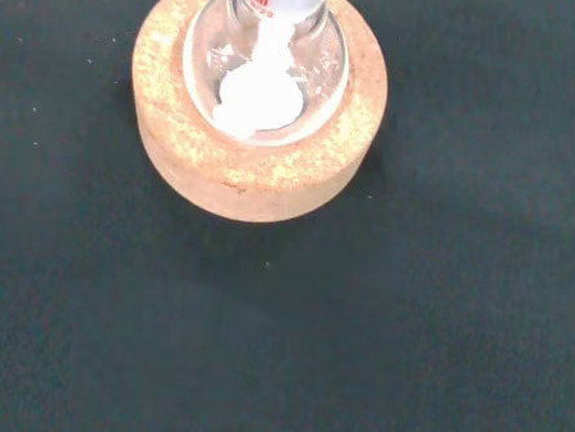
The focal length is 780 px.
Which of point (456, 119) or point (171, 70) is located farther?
point (456, 119)

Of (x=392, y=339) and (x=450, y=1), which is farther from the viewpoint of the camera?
(x=450, y=1)

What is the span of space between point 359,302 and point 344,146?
0.170ft

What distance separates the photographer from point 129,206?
253 mm

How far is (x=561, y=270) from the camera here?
0.266m

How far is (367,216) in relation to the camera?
0.263m

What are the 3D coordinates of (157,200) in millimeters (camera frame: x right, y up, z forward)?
(-42, 5, 255)

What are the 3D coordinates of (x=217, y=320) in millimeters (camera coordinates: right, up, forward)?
(-22, -33, 244)

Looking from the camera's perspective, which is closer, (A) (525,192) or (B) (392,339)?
(B) (392,339)

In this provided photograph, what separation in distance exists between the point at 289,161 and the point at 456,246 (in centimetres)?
6.9

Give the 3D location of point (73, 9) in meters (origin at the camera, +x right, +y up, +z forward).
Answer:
(-0.073, 0.071, 0.274)

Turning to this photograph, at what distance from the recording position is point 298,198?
0.244m

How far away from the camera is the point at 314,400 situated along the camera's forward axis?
0.240 meters

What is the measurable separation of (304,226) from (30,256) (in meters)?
0.086

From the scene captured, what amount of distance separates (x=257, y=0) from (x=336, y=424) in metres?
0.127

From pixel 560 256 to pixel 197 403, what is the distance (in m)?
0.133

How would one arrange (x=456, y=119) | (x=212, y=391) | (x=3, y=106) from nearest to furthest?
(x=212, y=391)
(x=3, y=106)
(x=456, y=119)

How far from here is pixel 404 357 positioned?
0.815ft

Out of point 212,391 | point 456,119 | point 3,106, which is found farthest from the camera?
point 456,119

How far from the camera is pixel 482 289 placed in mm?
260

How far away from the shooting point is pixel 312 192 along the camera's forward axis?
0.244 metres

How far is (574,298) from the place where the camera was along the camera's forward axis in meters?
0.263

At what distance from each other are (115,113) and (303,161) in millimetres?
70
